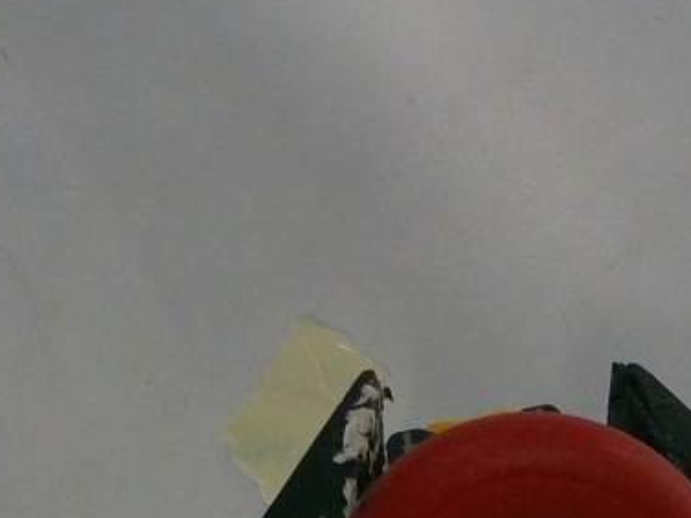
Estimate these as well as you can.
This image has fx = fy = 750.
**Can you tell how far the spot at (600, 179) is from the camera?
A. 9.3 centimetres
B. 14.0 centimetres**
B. 14.0 centimetres

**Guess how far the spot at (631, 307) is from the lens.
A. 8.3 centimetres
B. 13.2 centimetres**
B. 13.2 centimetres

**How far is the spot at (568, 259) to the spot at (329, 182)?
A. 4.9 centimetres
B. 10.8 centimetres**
A. 4.9 centimetres

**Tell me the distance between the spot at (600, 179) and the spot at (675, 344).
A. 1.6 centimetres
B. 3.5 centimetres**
B. 3.5 centimetres

